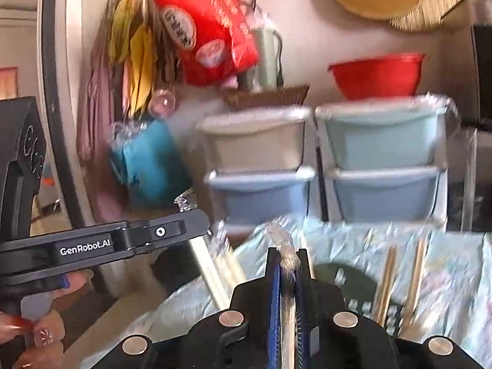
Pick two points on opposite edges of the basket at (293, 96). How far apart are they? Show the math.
Physical size ~ 24.2 cm
Edges: (225, 101), (306, 95)
Size in the image = sqrt((306 - 225)**2 + (101 - 95)**2) = 81 px
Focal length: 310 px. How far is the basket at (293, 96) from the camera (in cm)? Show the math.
Distance = focal length * physical size / size in the image = 310 * 24.2 / 81 = 92.6 cm
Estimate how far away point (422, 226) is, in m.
0.79
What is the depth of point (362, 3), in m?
0.91
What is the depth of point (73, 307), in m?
1.35
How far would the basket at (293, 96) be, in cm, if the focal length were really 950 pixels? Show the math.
Distance = focal length * physical size / size in the image = 950 * 24.2 / 81 = 283.8 cm
